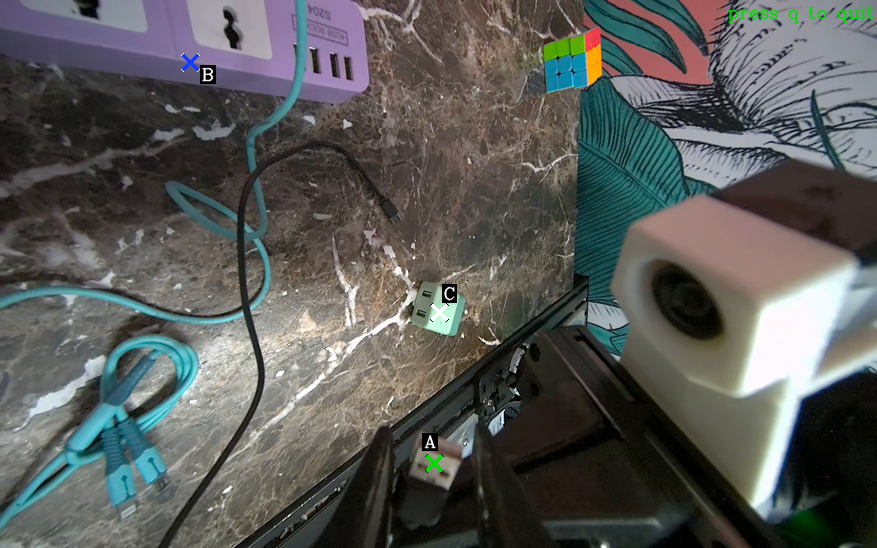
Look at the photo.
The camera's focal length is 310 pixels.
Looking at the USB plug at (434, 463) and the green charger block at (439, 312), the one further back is the green charger block.
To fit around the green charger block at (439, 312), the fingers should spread 4.9 cm.
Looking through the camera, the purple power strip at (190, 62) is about 13.6 cm away.
